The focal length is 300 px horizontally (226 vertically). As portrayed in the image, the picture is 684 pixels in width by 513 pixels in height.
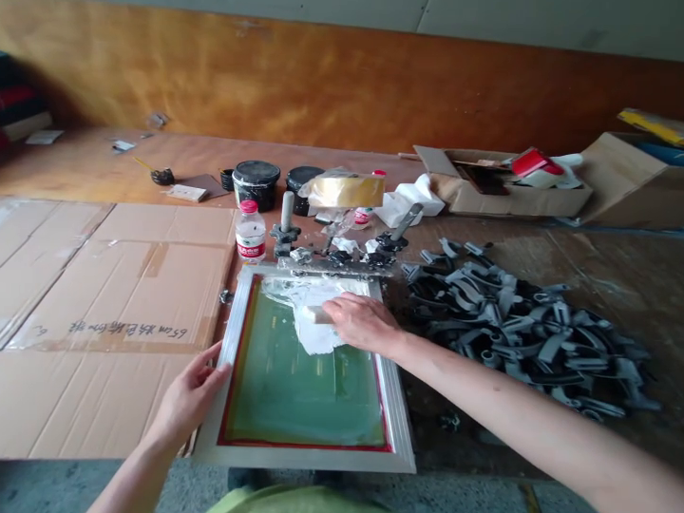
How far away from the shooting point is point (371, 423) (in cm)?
40.7

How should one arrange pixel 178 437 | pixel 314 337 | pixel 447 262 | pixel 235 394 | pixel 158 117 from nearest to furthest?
pixel 178 437
pixel 235 394
pixel 314 337
pixel 447 262
pixel 158 117

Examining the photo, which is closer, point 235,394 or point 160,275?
point 235,394

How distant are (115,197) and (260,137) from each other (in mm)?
641

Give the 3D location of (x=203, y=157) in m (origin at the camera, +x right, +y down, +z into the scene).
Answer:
(-0.482, -0.459, 0.947)

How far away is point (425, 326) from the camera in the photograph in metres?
0.62

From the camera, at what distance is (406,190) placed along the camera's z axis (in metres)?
0.94

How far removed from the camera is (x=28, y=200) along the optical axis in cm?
64.9

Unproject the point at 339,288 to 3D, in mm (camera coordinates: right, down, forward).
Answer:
(-7, 75, 549)

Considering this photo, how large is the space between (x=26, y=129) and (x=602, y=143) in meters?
1.84

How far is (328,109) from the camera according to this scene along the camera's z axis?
1039 mm

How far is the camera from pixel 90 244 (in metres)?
0.60

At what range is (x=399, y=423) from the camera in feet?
1.32

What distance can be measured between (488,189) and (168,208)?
83.4cm

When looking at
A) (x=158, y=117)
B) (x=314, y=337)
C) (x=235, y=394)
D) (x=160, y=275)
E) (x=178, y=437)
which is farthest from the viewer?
(x=158, y=117)

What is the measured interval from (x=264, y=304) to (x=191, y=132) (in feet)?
3.49

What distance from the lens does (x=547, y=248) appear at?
3.153 feet

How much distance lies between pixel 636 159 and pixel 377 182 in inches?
36.24

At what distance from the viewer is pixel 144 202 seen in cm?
75.8

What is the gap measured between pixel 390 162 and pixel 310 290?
2.939 feet

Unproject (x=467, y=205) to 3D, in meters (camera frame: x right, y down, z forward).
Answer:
(0.338, -0.189, 0.873)

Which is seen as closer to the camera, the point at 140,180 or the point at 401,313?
the point at 401,313

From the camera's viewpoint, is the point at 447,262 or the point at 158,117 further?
the point at 158,117
